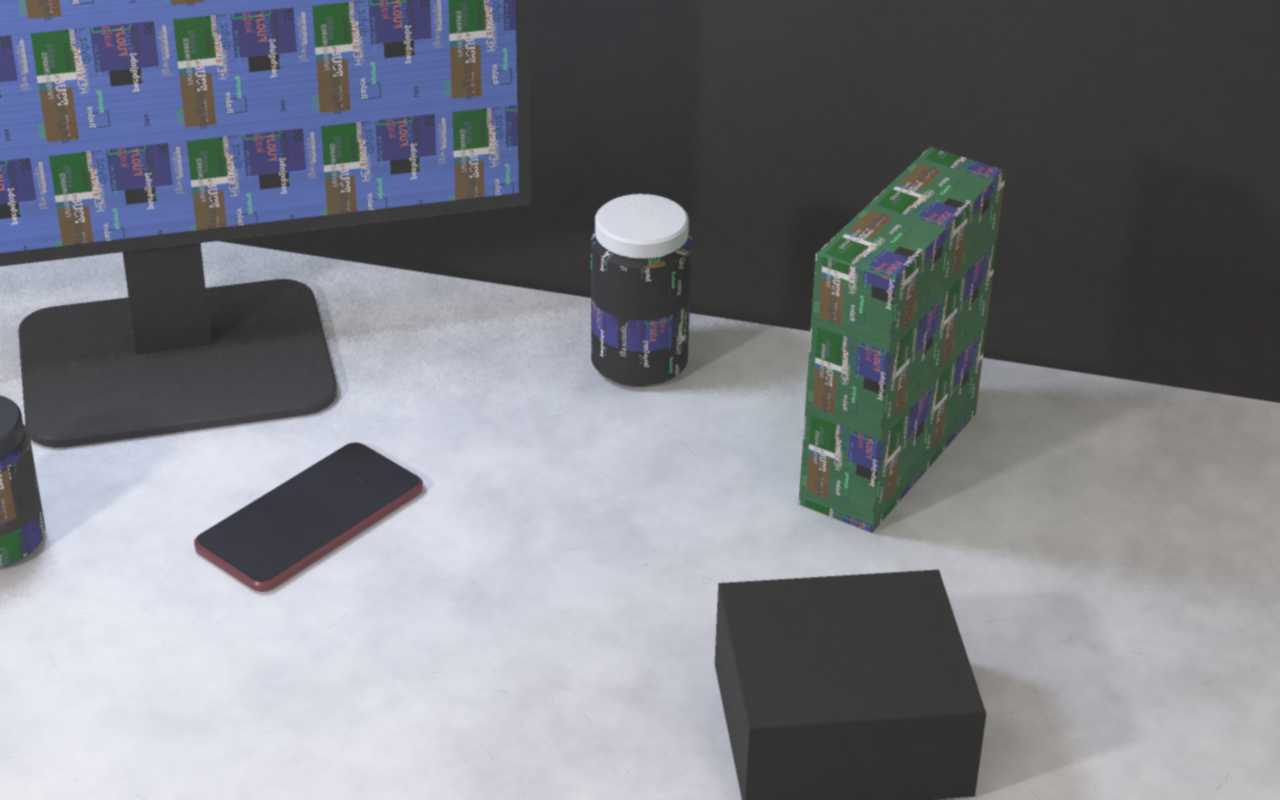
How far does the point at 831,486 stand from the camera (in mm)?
1602

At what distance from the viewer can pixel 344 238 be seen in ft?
6.653

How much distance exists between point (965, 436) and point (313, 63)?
1.724ft

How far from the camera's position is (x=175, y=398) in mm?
1699

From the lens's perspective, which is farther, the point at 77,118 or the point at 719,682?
the point at 77,118

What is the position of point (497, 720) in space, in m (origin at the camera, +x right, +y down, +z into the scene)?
(-0.087, 0.195, 1.453)

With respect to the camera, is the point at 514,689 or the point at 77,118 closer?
the point at 514,689

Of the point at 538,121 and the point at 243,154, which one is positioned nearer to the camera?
the point at 243,154

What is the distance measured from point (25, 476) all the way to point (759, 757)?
0.518 metres

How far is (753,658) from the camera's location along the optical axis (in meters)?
1.400

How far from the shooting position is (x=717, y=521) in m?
1.612

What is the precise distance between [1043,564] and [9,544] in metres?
0.678

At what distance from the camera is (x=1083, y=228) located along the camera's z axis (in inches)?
72.72

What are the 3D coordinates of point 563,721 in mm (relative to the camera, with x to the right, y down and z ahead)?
(-47, 196, 1453)

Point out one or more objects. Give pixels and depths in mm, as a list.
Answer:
- box (898, 336): 1521 mm
- jar (640, 290): 1679 mm

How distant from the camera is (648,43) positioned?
6.061ft

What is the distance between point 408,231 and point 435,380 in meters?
0.301

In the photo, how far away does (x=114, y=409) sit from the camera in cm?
168.7
